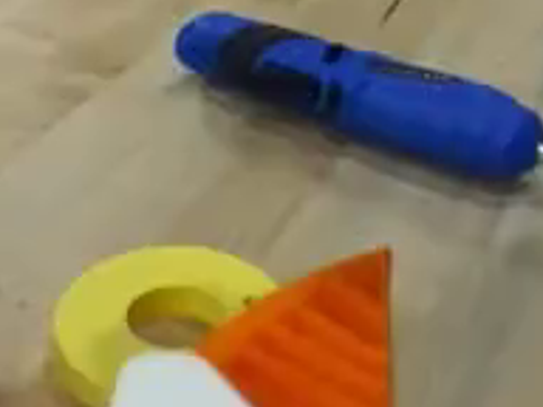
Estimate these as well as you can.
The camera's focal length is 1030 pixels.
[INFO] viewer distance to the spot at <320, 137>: 543 millimetres
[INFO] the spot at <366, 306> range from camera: 171 millimetres
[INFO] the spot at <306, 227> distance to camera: 477 millimetres
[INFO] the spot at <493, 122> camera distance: 492 millimetres
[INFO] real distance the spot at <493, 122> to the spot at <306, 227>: 105 millimetres
